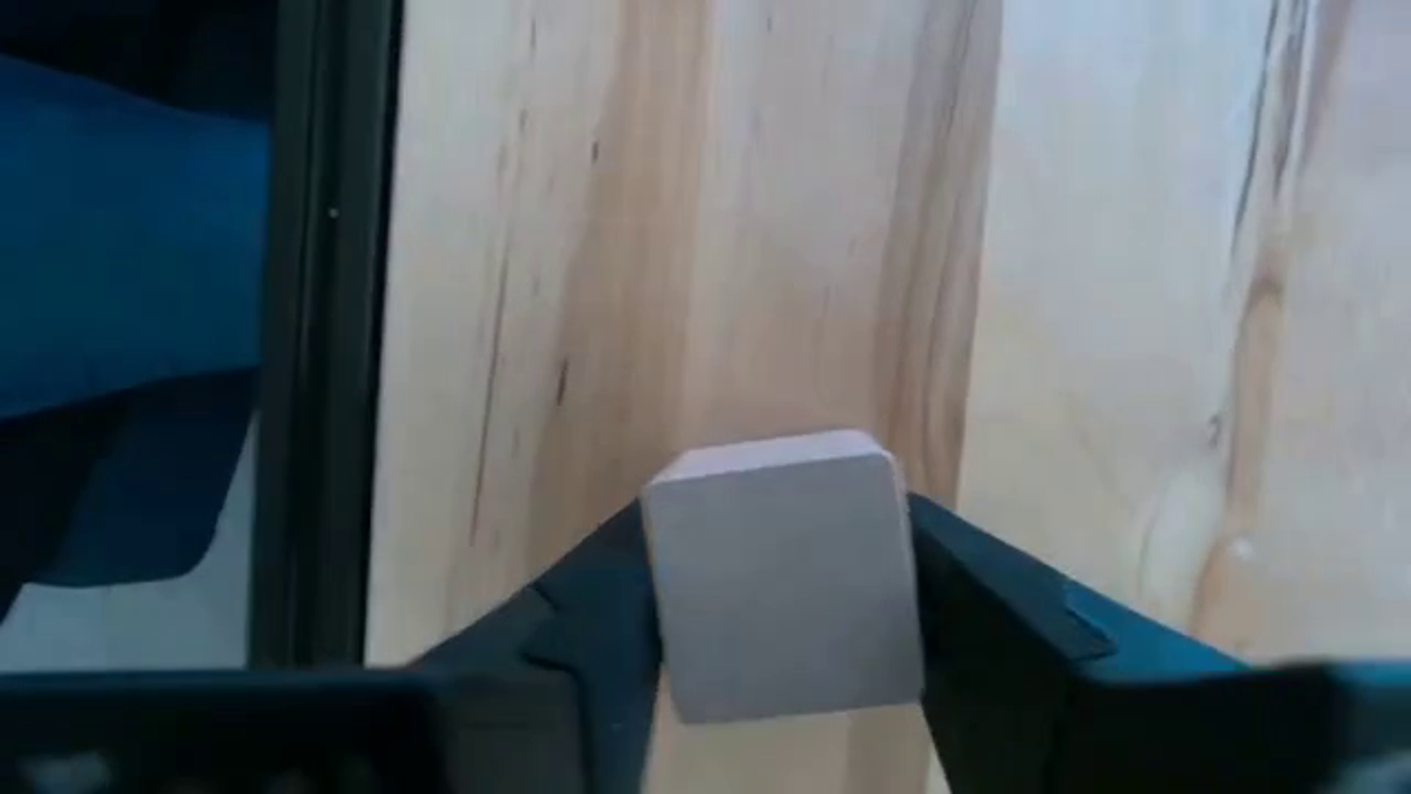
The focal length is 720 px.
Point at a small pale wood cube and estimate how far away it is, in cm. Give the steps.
Pixel: (777, 514)
Opposite edges: (658, 593), (912, 561)
Apparent size = sqrt((912 - 658)^2 + (593 - 561)^2) = 256 px
Real size: about 2.9 cm
Distance from the camera = focal length * real size / apparent size = 720 * 2.9 / 256 = 8.2 cm
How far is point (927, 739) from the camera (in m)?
0.11
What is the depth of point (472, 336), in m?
0.11
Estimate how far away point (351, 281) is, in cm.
11.5
